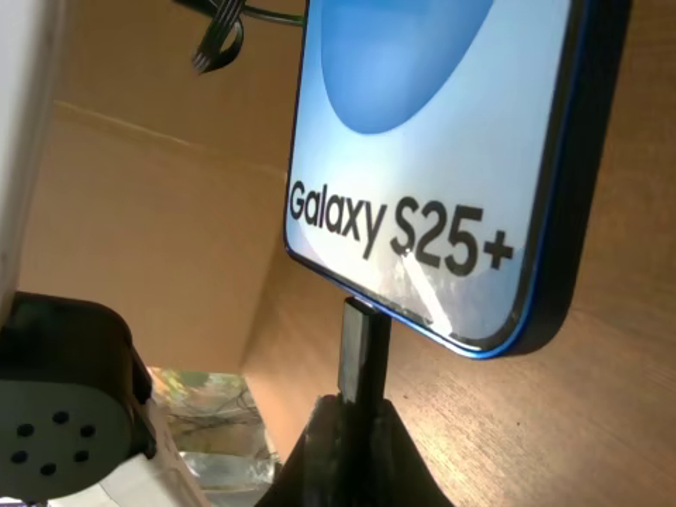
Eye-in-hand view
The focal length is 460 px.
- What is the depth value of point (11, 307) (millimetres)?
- Close to 240 millimetres.
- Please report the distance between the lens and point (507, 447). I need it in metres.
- 0.338 metres from the camera.
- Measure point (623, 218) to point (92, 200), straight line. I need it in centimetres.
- I'd say 75.3 centimetres.
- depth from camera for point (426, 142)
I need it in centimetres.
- The depth is 7.3 centimetres.
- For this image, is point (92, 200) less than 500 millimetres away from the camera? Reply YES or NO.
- NO
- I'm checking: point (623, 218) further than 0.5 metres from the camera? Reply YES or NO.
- NO
